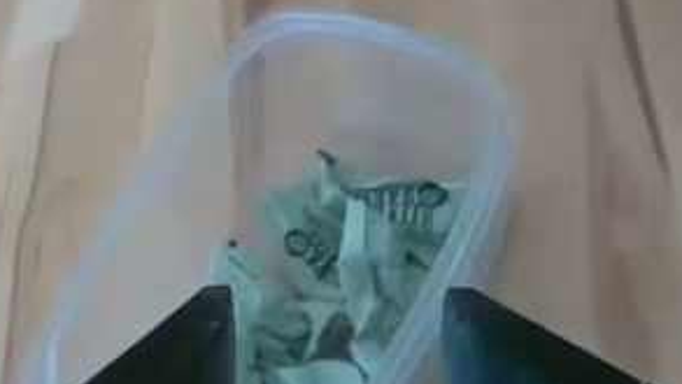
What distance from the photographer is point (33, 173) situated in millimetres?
303

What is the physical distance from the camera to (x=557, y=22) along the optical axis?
9.12 inches

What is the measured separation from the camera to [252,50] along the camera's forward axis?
279 mm

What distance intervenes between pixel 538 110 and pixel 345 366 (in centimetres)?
9.2

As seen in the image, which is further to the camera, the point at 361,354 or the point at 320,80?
the point at 320,80

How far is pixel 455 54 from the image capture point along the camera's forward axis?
0.794 feet

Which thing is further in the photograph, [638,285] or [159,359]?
[638,285]

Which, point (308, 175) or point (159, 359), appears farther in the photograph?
point (308, 175)

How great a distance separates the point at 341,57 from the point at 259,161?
0.046 m

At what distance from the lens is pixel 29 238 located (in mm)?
288

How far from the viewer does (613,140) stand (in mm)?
210

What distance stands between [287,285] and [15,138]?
16.9 centimetres

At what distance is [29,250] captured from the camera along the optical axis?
0.938 ft

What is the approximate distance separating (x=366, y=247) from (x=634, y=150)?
0.247 feet

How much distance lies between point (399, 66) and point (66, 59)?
0.526 feet

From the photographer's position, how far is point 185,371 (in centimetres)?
7.7

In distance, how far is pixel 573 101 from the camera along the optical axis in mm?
219

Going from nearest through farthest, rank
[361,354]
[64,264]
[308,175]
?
[361,354] → [308,175] → [64,264]

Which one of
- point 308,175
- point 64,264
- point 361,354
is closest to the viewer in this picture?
point 361,354

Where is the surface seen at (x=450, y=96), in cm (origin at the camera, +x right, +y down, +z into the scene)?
(3.3, -2.9, 23.6)

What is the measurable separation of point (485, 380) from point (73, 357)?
0.661 feet

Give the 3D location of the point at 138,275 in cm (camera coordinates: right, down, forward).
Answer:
(-7.1, 2.9, 25.8)

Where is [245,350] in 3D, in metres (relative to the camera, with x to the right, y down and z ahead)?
(-0.026, 0.043, 0.205)
